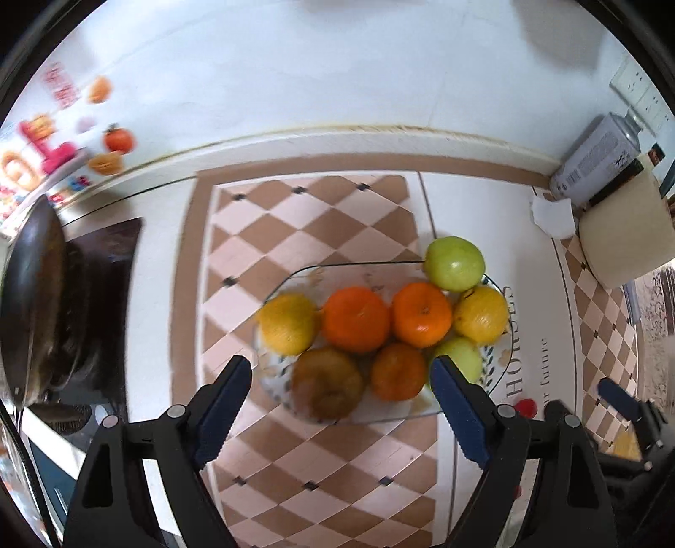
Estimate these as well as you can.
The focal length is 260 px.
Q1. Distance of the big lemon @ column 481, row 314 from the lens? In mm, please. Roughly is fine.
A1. It's about 212 mm away.

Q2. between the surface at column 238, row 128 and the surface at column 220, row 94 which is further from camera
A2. The surface at column 238, row 128, I'd say.

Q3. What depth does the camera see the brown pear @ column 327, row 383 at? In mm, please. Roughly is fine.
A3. 193 mm.

